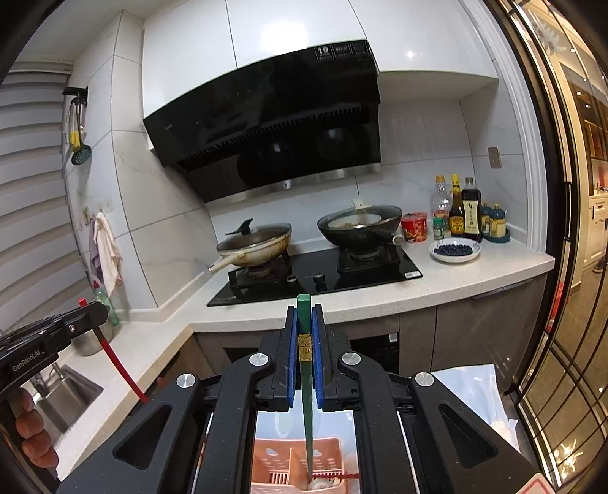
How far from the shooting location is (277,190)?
41.80 inches

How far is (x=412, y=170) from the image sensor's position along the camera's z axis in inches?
39.25

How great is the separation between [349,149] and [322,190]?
0.25 metres

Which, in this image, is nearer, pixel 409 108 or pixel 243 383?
pixel 243 383

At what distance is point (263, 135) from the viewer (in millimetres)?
823

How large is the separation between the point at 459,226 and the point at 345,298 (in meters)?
0.61

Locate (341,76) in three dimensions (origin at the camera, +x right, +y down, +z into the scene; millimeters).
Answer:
(115, -572, 586)

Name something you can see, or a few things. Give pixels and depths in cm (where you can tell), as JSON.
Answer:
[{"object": "green chopstick", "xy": [306, 410]}, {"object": "red chopstick", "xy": [121, 372], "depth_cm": 15.9}]

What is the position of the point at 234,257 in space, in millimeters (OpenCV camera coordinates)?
(-236, 6, 756)

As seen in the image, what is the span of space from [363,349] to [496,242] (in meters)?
0.69

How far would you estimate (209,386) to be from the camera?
0.222 ft

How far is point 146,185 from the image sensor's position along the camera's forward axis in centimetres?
73.8

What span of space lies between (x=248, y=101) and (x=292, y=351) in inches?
32.22

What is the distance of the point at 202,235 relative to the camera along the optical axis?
111.6 centimetres

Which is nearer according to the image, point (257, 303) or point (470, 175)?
point (257, 303)

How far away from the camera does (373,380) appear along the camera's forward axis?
0.213ft

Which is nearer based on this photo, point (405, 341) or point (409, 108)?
point (405, 341)

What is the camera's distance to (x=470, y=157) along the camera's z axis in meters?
0.92
